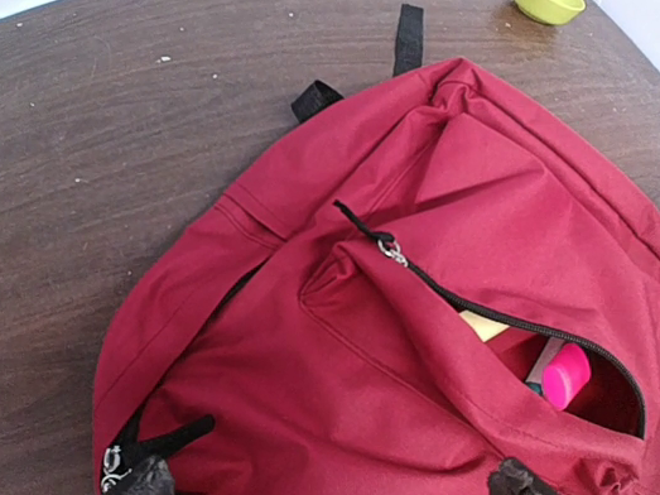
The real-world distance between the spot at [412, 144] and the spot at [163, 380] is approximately 21.9 cm.
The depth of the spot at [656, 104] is 47.1 cm.
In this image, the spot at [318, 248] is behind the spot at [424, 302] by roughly 4.8 cm.
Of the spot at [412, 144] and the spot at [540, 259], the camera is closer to the spot at [540, 259].
